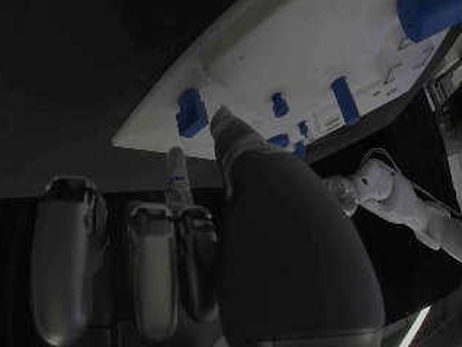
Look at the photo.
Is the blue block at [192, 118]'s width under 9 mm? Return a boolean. False
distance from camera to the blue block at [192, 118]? The depth is 0.136 m.
